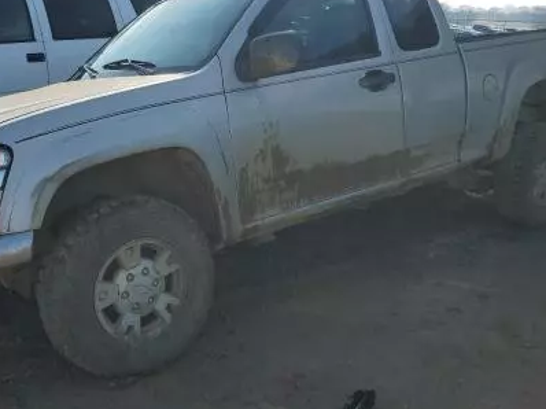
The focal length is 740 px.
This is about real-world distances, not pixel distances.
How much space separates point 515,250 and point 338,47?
2.11 meters

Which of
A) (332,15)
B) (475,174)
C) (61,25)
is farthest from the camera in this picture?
(61,25)

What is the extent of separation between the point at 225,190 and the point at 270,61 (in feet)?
2.34

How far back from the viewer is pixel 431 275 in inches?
192

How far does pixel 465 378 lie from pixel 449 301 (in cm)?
94

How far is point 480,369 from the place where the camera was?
3.61 m

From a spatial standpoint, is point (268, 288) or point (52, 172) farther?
point (268, 288)

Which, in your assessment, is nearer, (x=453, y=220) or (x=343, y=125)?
(x=343, y=125)

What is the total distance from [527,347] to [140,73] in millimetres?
2461

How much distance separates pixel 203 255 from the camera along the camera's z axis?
11.7 feet

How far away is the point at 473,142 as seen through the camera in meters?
5.11

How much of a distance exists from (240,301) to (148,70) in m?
1.48

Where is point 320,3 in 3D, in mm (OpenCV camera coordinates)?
(279, -1183, 4290)

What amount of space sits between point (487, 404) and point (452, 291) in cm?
133

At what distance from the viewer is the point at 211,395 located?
3.38 m

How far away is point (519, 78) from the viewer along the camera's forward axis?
17.5 feet

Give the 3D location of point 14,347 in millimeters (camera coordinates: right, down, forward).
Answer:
(-1337, 741, 3781)

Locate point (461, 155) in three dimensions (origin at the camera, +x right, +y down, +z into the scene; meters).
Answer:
(1.27, -0.33, 5.03)

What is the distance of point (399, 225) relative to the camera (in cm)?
593

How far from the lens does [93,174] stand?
343cm

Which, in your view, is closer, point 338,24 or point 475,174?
point 338,24

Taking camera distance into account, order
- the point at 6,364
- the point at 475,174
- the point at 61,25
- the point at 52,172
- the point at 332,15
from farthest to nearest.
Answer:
the point at 61,25
the point at 475,174
the point at 332,15
the point at 6,364
the point at 52,172

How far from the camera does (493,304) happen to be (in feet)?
14.4
